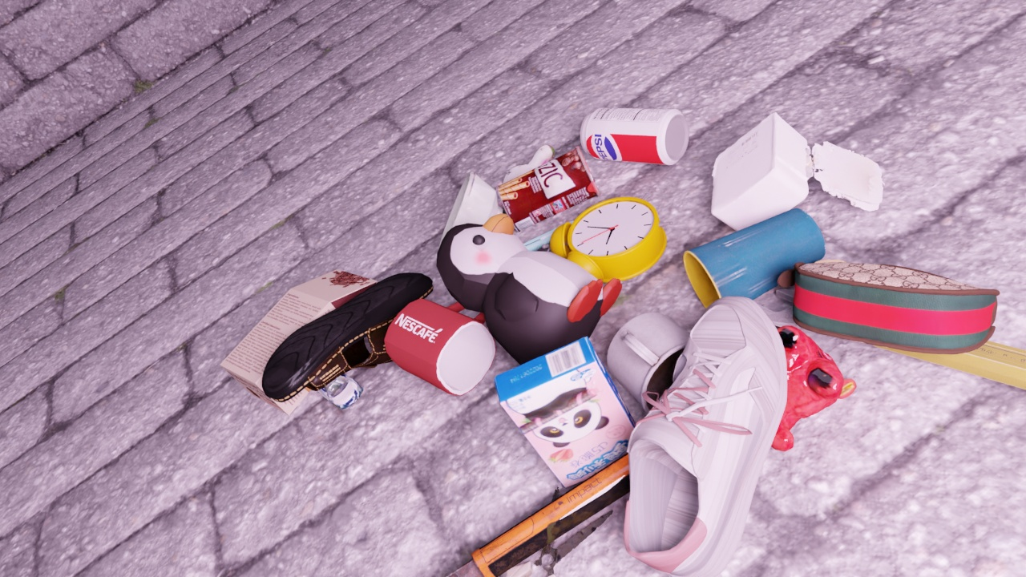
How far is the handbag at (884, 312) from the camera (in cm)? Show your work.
Edges: (794, 288), (993, 326)
True size: about 17.6 cm
Apparent size = sqrt((993 - 794)^2 + (326 - 288)^2) = 203 px
Focal length: about 740 px
Distance = focal length * true size / apparent size = 740 * 17.6 / 203 = 64.2 cm
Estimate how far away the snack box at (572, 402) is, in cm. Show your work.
Edges: (536, 358), (599, 470)
True size: about 11.4 cm
Apparent size = sqrt((599 - 536)^2 + (470 - 358)^2) = 129 px
Distance = focal length * true size / apparent size = 740 * 11.4 / 129 = 65.4 cm
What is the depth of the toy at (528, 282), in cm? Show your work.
Edges: (439, 246), (590, 335)
True size: about 18.6 cm
Apparent size = sqrt((590 - 439)^2 + (335 - 246)^2) = 175 px
Distance = focal length * true size / apparent size = 740 * 18.6 / 175 = 78.7 cm
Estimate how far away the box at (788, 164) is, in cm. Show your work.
Edges: (711, 192), (881, 169)
True size: about 18.6 cm
Apparent size = sqrt((881 - 711)^2 + (192 - 169)^2) = 172 px
Distance = focal length * true size / apparent size = 740 * 18.6 / 172 = 80.0 cm
